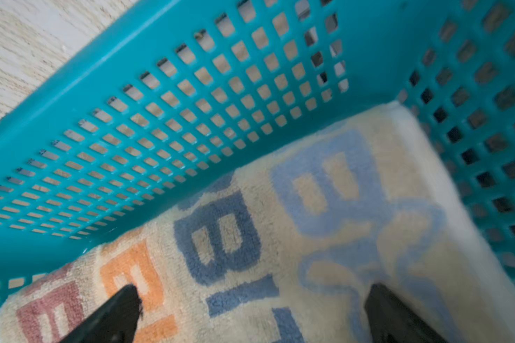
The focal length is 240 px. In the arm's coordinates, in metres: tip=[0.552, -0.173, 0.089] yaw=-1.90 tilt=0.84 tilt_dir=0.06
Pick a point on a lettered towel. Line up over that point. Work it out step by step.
Lettered towel: pixel (253, 268)
Spot straight below the gripper: (265, 293)
Error right in the picture ≈ -0.005 m
Error up in the picture ≈ 0.010 m
Picture right, in the arm's axes = (cos(yaw), sin(yaw)) = (cos(-1.90), sin(-1.90)) = (-0.323, -0.946)
Picture up, in the arm's axes = (-sin(yaw), cos(yaw)) = (0.946, -0.323)
Move = error right · picture right + error up · picture up = -0.005 · (-0.323, -0.946) + 0.010 · (0.946, -0.323) = (0.011, 0.001) m
Target = tip + move = (0.552, -0.173) + (0.011, 0.001) = (0.563, -0.172) m
Distance to move = √(0.011² + 0.001²) = 0.011 m
Lined up already (within 0.02 m)? 0.011 < 0.02, so yes
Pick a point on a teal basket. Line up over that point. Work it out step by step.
Teal basket: pixel (253, 52)
Spot straight below the gripper: (265, 293)
Error right in the picture ≈ 0.007 m (measured parallel to the ground, though from here the point appears left of the landing spot)
Error up in the picture ≈ 0.103 m
Picture right, in the arm's axes = (cos(yaw), sin(yaw)) = (cos(-1.90), sin(-1.90)) = (-0.323, -0.946)
Picture up, in the arm's axes = (-sin(yaw), cos(yaw)) = (0.946, -0.323)
Move = error right · picture right + error up · picture up = 0.007 · (-0.323, -0.946) + 0.103 · (0.946, -0.323) = (0.095, -0.040) m
Target = tip + move = (0.552, -0.173) + (0.095, -0.040) = (0.647, -0.213) m
Distance to move = √(0.095² + (-0.040)²) = 0.103 m
Lined up already (within 0.02 m)? 0.103 ≥ 0.02, so no
